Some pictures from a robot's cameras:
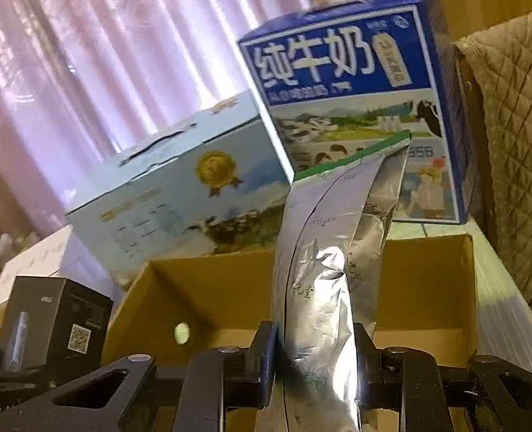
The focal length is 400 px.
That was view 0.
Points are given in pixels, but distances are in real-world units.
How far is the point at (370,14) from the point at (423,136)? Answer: 14.6cm
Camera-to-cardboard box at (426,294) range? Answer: 33.9cm
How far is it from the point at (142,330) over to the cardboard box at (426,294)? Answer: 29.4cm
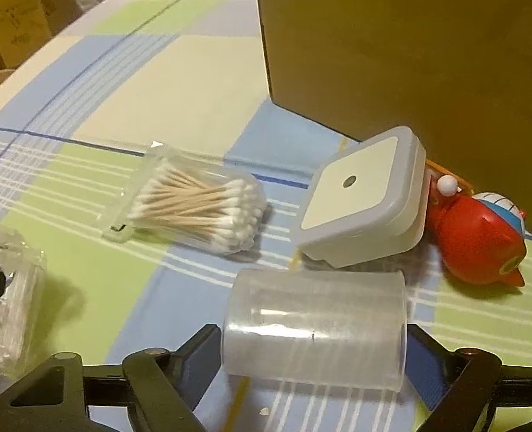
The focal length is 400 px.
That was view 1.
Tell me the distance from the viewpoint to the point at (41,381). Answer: 7.5cm
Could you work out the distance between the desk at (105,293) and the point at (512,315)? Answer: 21.4cm
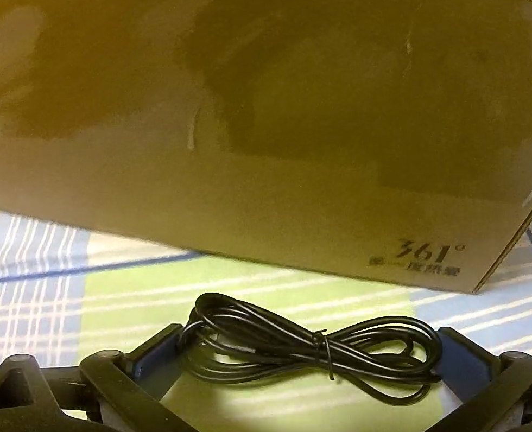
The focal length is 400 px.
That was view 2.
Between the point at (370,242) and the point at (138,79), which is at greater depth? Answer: The point at (370,242)
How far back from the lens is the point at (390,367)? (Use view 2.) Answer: 13.2cm
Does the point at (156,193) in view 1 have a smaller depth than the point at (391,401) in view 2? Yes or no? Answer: No
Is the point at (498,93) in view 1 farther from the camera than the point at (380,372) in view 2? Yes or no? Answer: Yes
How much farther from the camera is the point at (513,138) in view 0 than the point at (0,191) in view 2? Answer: 31.0cm
